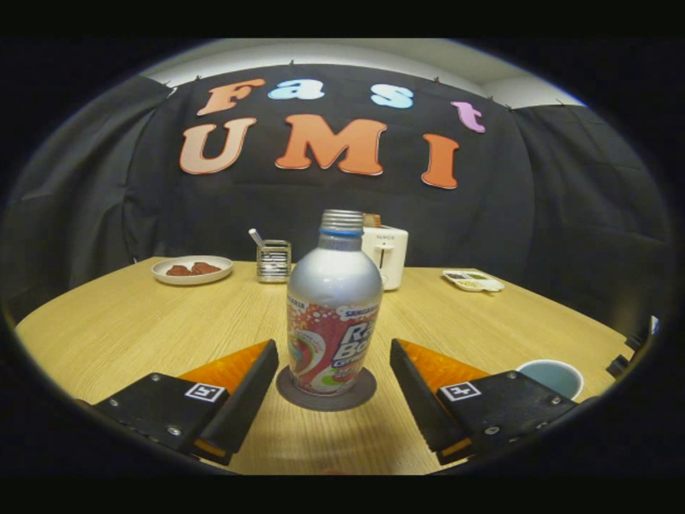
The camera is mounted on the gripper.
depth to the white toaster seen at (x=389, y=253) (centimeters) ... 46.8
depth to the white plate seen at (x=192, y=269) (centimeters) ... 50.3
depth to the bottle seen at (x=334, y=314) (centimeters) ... 13.7
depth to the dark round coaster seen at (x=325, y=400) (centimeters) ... 16.7
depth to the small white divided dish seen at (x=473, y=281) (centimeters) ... 51.1
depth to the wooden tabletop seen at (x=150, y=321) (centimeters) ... 26.1
